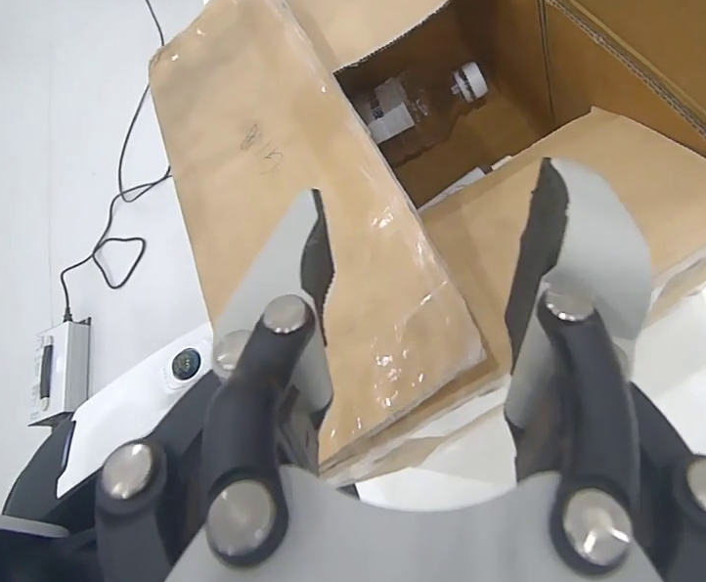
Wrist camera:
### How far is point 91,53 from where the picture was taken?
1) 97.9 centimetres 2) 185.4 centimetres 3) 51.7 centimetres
2

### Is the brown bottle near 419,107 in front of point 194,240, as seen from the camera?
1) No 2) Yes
1

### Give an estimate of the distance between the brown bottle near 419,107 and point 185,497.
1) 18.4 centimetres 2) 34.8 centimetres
2

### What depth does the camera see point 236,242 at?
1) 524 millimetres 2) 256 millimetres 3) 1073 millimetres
2

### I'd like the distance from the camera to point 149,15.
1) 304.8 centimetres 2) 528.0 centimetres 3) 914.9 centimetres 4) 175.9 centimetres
4

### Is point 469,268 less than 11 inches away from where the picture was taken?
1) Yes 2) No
1

